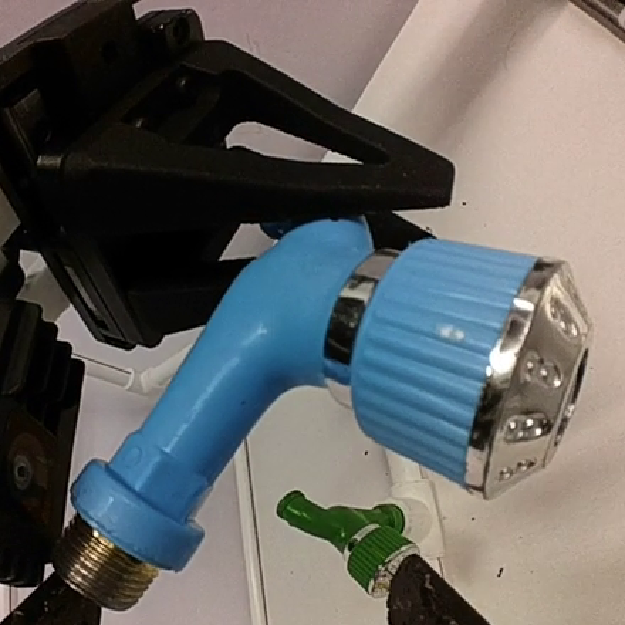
Operator: Would the camera flash's light be weaker by the time it reached the blue faucet @ (x=262, y=370) than at the green faucet @ (x=354, y=529)?
Robot: no
Operator: Which of the green faucet @ (x=354, y=529) or the blue faucet @ (x=262, y=370) sits with a smaller gap to the image's upper border?
Robot: the blue faucet
